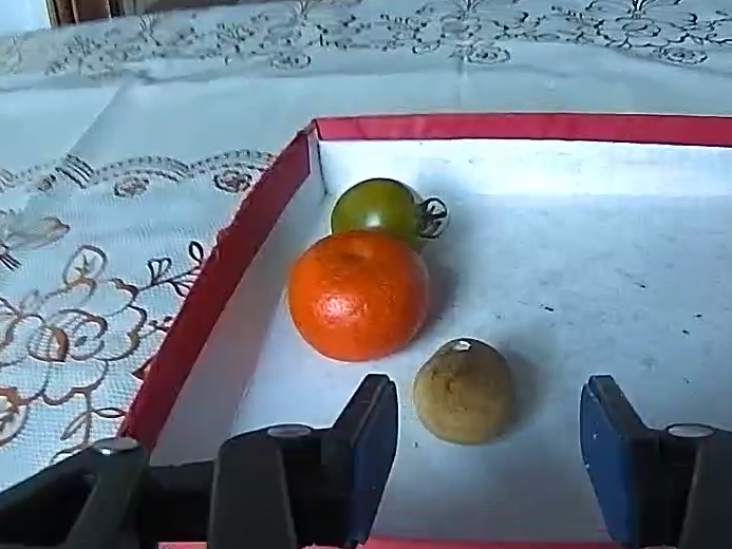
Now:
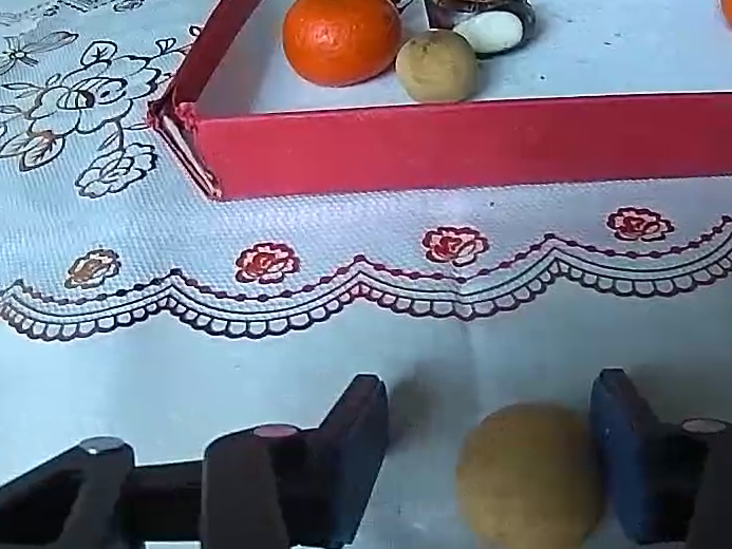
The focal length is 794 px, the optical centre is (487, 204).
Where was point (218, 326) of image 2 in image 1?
out of view
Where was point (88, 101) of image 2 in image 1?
[60, 350]
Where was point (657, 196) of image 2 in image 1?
out of view
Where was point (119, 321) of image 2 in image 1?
out of view
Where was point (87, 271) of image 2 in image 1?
out of view
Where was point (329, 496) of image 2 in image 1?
on the gripper
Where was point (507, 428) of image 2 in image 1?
out of view
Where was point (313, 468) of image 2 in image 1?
on the gripper
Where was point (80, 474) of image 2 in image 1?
on the gripper
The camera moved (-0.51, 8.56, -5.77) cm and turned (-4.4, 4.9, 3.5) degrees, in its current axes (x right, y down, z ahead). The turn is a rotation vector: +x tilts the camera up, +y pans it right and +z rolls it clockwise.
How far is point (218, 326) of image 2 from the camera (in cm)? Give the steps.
In image 1: out of view, so can't triangulate
Depth ≈ 19.5 cm
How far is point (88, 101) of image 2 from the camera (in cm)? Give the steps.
In image 1: (60, 350)
Lens distortion: too large to triangulate
Depth ≈ 29.8 cm
